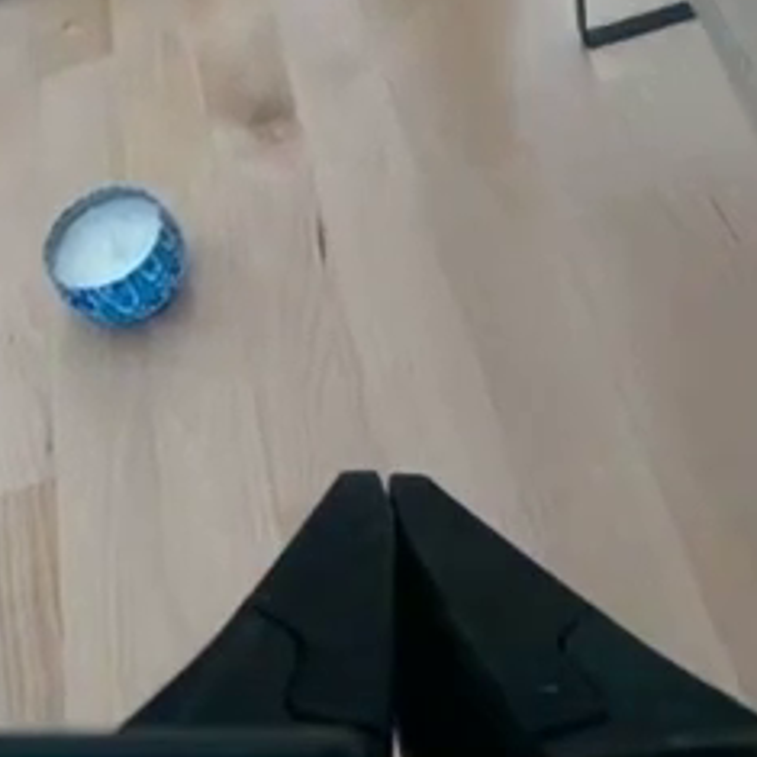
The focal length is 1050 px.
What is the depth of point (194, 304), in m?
0.48
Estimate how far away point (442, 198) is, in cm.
47.6
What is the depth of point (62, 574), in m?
0.43
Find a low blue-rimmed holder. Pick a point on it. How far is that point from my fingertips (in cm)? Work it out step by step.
Where the fingertips would meet: pixel (396, 522), depth ≈ 10.9 cm
Low blue-rimmed holder: pixel (117, 239), depth ≈ 47.3 cm
Ahead = object depth − fingertip depth = 47.3 − 10.9 = 36.4 cm
Right of the fingertips ≈ -9.0 cm
Down from the fingertips ≈ -6.5 cm
Total distance = √(ahead² + right² + down²) = √(36.4² + (-9.0)² + (-6.5)²) = 38.1 cm
